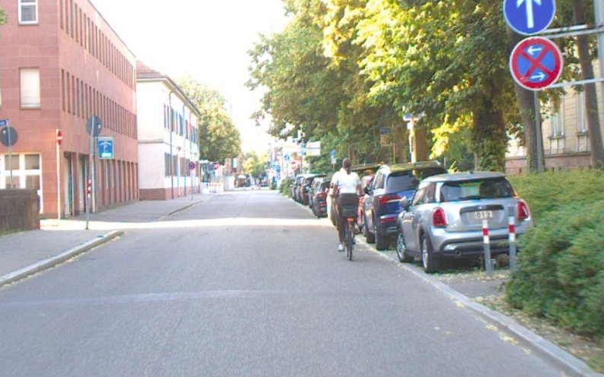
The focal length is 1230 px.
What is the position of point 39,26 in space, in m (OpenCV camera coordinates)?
(-9.89, -5.79, 45.88)

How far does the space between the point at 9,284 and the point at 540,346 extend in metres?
10.8

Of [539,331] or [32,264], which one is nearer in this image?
[539,331]

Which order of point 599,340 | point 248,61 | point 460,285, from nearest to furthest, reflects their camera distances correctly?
point 599,340, point 460,285, point 248,61

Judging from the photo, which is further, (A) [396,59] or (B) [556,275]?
(A) [396,59]

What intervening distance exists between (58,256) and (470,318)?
553 inches

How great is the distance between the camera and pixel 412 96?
3621 centimetres

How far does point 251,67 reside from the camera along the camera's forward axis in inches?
2605

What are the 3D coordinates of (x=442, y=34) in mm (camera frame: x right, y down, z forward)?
(4036, -4206, 35088)

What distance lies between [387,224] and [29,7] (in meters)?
25.8

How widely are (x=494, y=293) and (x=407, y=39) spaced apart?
20849 millimetres

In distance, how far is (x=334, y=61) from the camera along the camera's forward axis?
1836 inches

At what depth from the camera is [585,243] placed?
1120 cm

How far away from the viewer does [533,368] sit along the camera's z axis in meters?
9.87

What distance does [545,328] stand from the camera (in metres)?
11.7

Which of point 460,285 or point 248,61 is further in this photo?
point 248,61

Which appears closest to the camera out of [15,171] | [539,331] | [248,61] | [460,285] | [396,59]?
[539,331]

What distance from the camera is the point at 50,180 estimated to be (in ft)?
151

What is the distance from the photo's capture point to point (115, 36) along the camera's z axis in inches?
2683

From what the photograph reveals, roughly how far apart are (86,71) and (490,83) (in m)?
23.8

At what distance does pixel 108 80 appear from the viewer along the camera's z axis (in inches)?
2502

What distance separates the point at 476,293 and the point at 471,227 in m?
3.14

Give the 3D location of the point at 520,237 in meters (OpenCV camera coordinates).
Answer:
(2.69, 0.58, 15.10)
